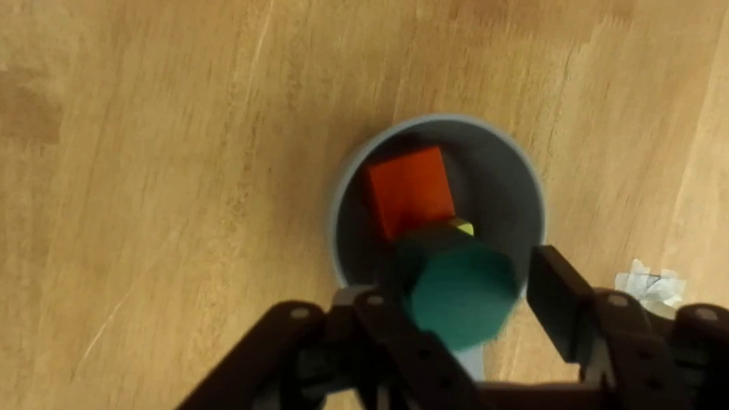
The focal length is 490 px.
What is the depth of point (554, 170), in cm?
25.7
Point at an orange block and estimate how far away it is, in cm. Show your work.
Position in the image: (407, 179)
Edges: (370, 206), (447, 184)
Size in pixels = sqrt((447 - 370)**2 + (206 - 184)**2) = 80 px
Real size ~ 3.4 cm
Distance from the camera = focal length * real size / size in pixels = 490 * 3.4 / 80 = 20.8 cm
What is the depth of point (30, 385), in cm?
21.3
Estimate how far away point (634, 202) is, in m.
0.27
